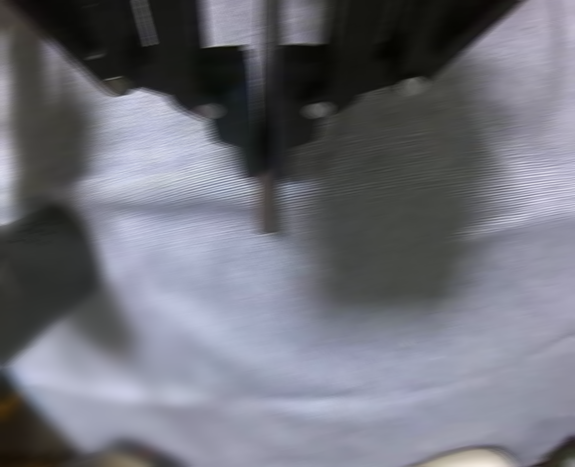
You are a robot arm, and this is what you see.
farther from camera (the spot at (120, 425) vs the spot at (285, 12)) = The spot at (120, 425)
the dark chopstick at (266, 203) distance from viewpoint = 13.4 cm
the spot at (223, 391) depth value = 19.1 cm
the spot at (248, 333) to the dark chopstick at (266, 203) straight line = 8.1 cm
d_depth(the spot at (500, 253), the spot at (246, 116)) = 4.7 cm
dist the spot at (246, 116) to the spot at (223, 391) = 18.8 cm
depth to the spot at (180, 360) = 18.7 cm
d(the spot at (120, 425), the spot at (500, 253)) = 39.5 cm
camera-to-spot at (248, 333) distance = 16.8 cm
